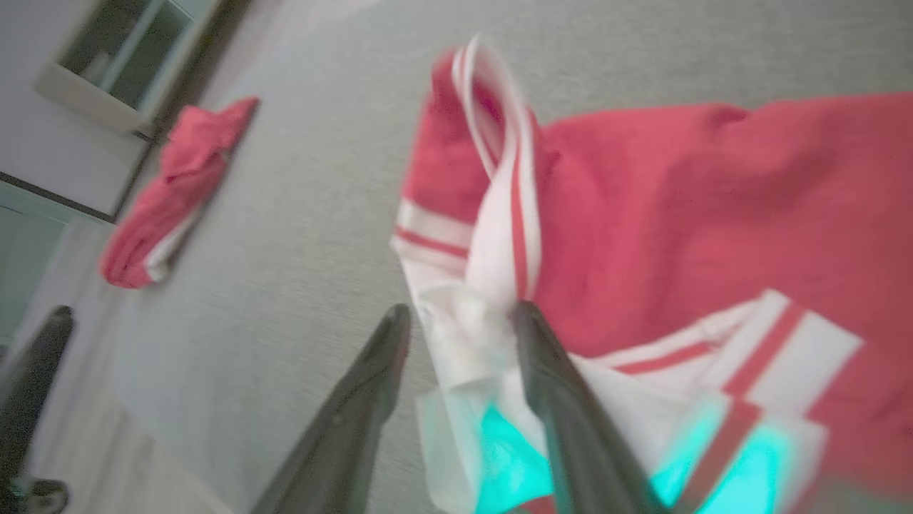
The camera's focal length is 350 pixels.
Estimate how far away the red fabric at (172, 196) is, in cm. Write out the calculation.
Real size ≈ 21.7 cm
Endpoints: (122, 286), (220, 112)
Apparent size = √((220 − 122)² + (286 − 112)²) = 200 px
Distance = focal length × real size / apparent size = 350 × 21.7 / 200 = 38.0 cm
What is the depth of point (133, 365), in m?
0.363
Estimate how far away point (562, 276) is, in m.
0.128
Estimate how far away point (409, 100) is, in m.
0.231
